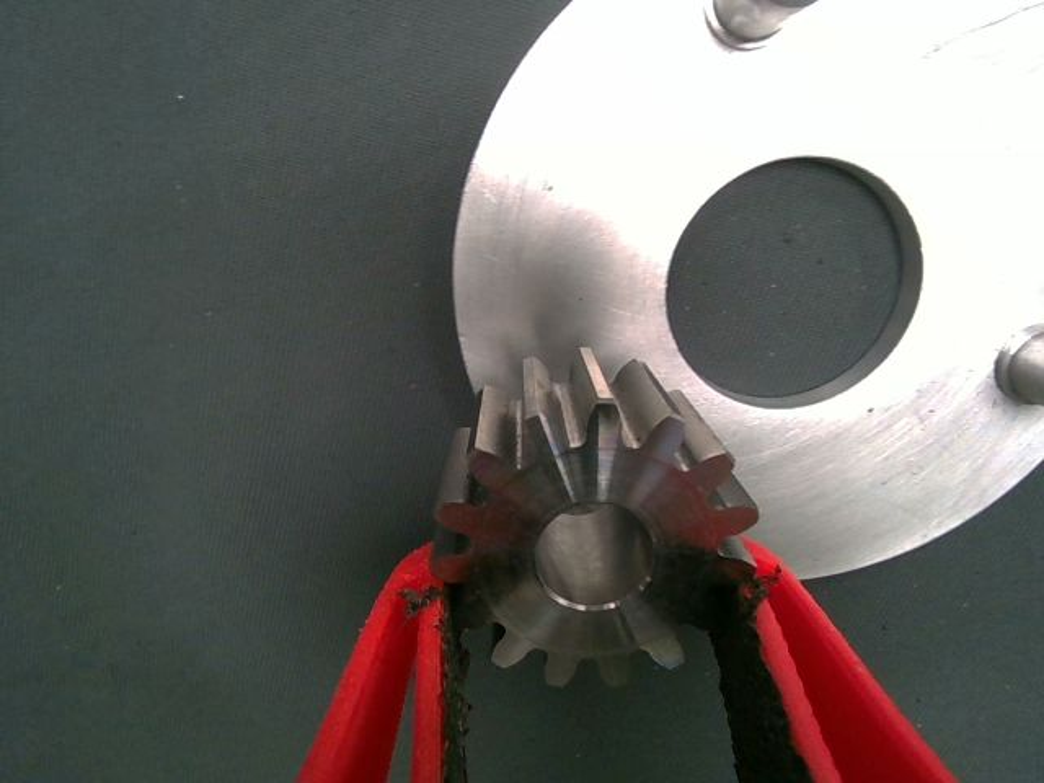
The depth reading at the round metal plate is 12.1 cm.
